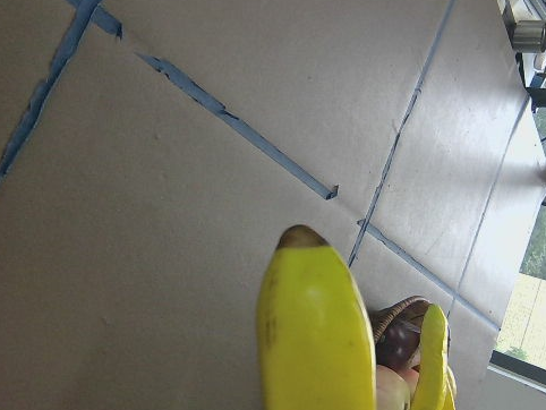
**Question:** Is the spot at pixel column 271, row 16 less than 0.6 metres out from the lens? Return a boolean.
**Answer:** True

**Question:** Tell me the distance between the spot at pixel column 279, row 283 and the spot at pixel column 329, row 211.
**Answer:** About 0.395 metres.

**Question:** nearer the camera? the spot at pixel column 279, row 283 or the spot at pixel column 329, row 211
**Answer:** The spot at pixel column 279, row 283.

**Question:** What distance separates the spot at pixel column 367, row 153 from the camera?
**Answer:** About 0.562 metres.

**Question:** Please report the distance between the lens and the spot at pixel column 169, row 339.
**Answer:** About 0.397 metres.

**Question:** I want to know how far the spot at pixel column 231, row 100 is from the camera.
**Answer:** About 0.390 metres.

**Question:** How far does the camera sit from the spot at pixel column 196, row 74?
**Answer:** About 0.358 metres.

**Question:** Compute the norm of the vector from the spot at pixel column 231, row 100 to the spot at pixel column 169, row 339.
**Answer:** About 0.184 metres.

